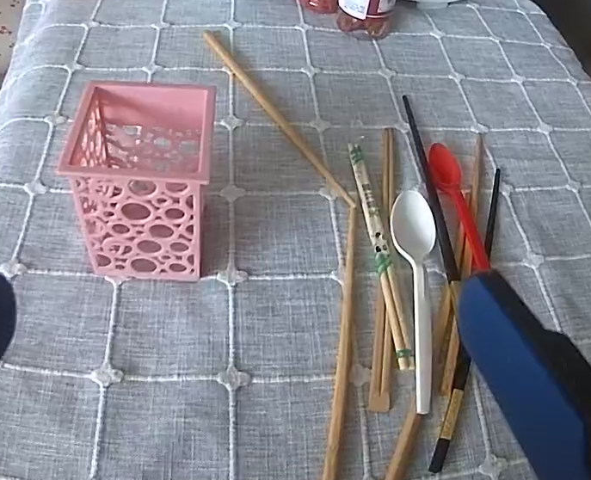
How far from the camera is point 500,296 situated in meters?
0.10

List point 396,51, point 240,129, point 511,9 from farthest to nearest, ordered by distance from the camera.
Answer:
1. point 511,9
2. point 396,51
3. point 240,129

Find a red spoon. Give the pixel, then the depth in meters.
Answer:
(456, 187), 0.385 meters

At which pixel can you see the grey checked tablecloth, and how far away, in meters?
(130, 429), 0.262 meters

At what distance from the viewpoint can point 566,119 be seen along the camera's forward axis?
453 mm

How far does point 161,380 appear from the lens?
0.28m

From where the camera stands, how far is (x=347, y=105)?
0.43 metres

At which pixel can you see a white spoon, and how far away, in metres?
(414,248), 0.351 metres

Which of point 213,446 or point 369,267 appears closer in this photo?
point 213,446

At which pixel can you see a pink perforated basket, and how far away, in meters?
[144,187], 0.255 meters

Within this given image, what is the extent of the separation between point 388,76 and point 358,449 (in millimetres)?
326

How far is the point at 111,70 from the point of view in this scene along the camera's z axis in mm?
424

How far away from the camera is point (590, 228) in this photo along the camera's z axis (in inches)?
14.96

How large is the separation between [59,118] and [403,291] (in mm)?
288

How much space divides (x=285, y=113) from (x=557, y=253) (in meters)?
0.24

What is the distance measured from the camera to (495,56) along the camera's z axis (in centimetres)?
50.0

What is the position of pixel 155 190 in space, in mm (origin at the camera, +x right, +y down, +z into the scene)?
(-69, -24, 254)

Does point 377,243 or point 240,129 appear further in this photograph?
point 240,129

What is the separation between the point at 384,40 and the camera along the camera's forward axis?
494 mm

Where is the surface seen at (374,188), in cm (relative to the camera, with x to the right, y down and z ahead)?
(5.8, -3.6, 38.3)

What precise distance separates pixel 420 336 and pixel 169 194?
0.16m
